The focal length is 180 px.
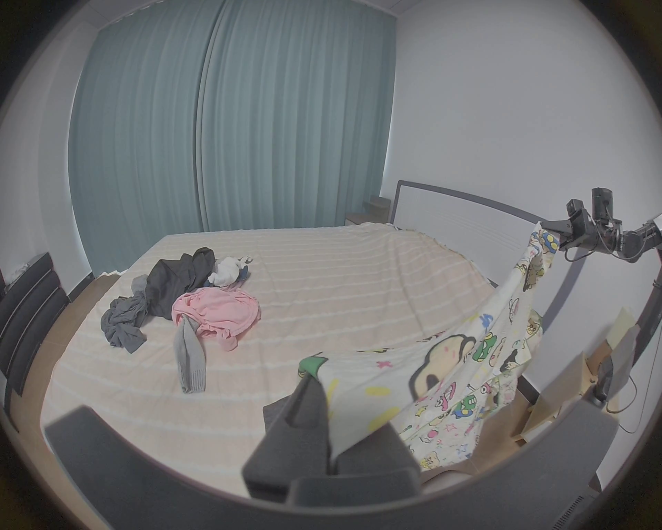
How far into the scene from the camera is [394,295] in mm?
686

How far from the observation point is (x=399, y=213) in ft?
5.096

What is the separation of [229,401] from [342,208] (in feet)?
5.934

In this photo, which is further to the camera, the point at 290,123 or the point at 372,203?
the point at 372,203

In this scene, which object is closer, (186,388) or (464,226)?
(186,388)

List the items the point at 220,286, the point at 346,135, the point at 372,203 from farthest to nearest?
the point at 372,203 → the point at 346,135 → the point at 220,286

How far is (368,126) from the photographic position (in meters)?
1.439

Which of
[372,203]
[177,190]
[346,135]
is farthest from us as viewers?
[372,203]

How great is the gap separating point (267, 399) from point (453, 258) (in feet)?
3.311

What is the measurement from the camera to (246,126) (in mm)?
1111

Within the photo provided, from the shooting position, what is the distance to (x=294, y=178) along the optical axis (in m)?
1.457

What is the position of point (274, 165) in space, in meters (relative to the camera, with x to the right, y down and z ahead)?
(-0.467, -0.842, 1.351)

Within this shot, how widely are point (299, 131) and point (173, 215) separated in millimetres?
1302

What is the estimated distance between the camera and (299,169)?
1441mm

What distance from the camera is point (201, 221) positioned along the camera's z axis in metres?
1.340

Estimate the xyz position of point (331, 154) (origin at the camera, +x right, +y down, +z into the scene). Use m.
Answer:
(0.011, -1.003, 1.469)

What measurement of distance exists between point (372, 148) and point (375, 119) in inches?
11.83

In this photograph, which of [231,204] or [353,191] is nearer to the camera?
[231,204]

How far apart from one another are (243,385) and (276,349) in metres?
0.127

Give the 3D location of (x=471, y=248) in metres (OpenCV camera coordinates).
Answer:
(0.866, -0.102, 0.913)

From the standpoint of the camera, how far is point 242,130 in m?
1.121

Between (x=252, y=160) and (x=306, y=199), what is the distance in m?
0.585

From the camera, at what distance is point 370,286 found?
74.6 cm
